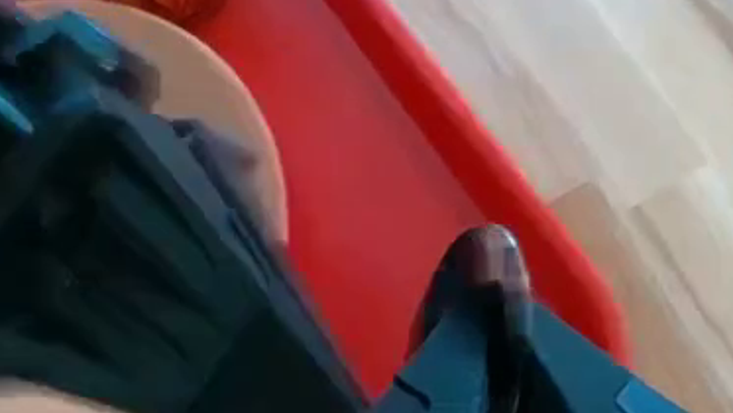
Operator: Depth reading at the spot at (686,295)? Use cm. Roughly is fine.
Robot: 27 centimeters
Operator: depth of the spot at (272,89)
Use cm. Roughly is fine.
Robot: 33 centimeters
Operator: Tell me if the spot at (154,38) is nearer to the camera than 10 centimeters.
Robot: no
